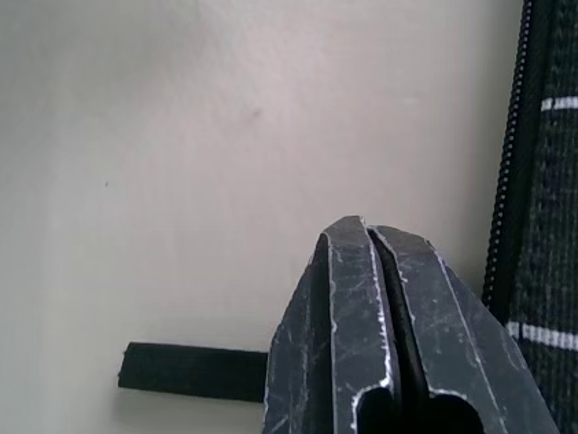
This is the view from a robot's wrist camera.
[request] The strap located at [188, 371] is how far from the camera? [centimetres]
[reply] 12.8 cm
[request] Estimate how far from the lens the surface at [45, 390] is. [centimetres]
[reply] 14.6 cm
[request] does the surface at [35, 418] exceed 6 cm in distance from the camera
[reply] Yes
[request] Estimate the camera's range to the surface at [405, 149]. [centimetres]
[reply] 12.6 cm
